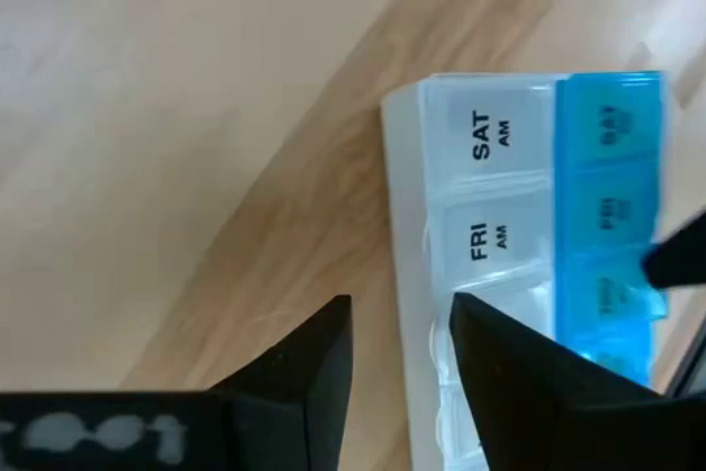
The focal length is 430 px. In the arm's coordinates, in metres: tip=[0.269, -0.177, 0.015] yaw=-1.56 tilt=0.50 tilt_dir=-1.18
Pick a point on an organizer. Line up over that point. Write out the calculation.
Organizer: pixel (524, 151)
Going straight down, the gripper lands at: (368, 291)
Error right in the picture ≈ 0.037 m
Error up in the picture ≈ 0.042 m
Picture right, in the arm's axes = (cos(yaw), sin(yaw)) = (cos(-1.56), sin(-1.56)) = (0.011, -1.000)
Picture up, in the arm's axes = (-sin(yaw), cos(yaw)) = (1.000, 0.011)
Move = error right * picture right + error up * picture up = 0.037 * (0.011, -1.000) + 0.042 * (1.000, 0.011) = (0.042, -0.037) m
New position = tip + move = (0.269, -0.177) + (0.042, -0.037) = (0.311, -0.214) m
Distance to move = sqrt(0.042^2 + (-0.037)^2) = 0.056 m
Lined up already (within 0.02 m)? 0.056 >= 0.02, so no
